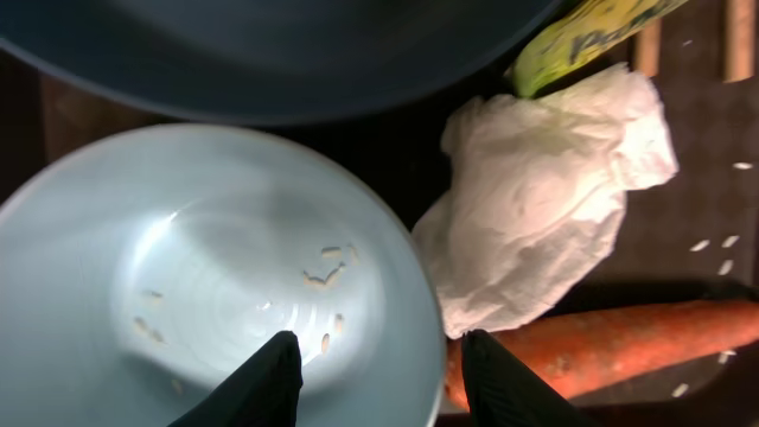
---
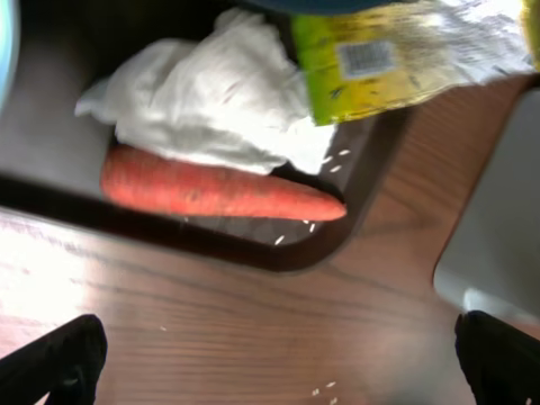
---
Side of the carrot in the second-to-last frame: right.
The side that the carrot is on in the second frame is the left.
